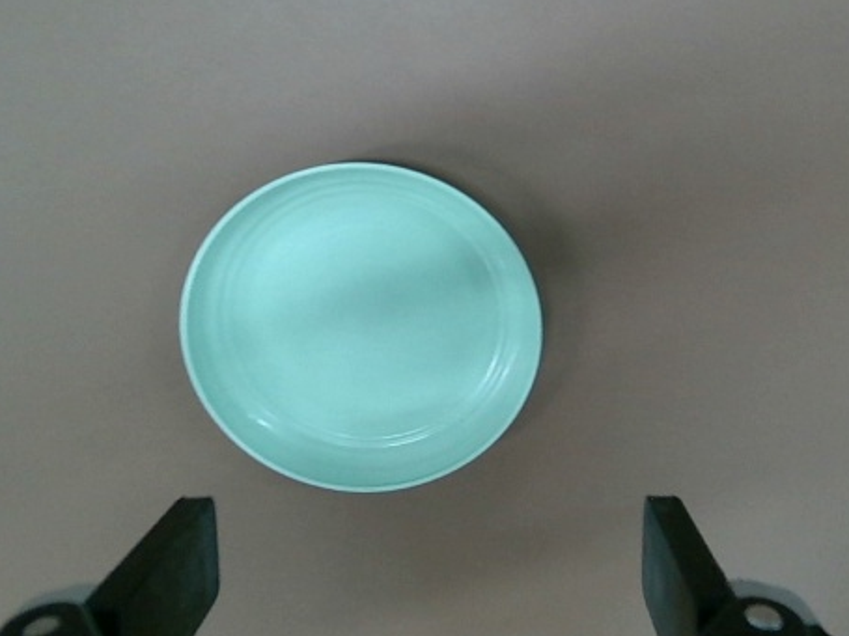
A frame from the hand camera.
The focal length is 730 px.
Q1. From the fingertips, how far forward (along the gripper axis) is the green plate at (362, 316)?
A1. Around 256 millimeters forward.

Q2. Should the hand be moved left or right to match up with the green plate at (362, 316)?
A2. Left, judging by the image.

